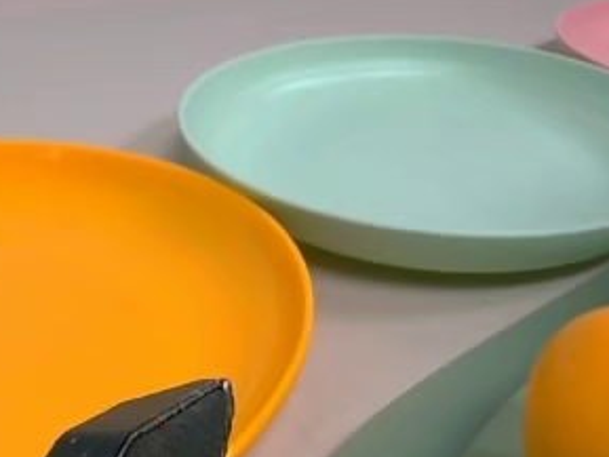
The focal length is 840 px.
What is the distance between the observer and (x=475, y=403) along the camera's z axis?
0.193m

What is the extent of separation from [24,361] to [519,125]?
22.1cm

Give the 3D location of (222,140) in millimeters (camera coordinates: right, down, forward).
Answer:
(-28, -31, 313)

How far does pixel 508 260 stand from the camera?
0.230 m

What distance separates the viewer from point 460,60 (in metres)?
0.386

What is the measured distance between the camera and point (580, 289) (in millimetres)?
238

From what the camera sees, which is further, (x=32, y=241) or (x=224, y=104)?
(x=224, y=104)

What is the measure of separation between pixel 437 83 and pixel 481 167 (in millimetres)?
70

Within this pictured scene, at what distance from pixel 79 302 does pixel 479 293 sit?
0.114m

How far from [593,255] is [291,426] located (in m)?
0.107

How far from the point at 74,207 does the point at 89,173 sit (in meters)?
0.012

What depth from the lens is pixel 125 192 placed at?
0.885 feet

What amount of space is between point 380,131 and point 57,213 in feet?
0.435

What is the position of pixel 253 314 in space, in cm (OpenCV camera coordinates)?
(-1.2, 2.2, 21.4)

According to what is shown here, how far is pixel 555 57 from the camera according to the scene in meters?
0.360

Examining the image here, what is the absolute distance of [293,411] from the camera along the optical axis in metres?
0.197

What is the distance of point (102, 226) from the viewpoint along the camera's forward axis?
0.271 meters

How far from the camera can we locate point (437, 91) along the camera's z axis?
376 mm

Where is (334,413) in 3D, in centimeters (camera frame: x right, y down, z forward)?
(0.7, 4.4, 19.5)
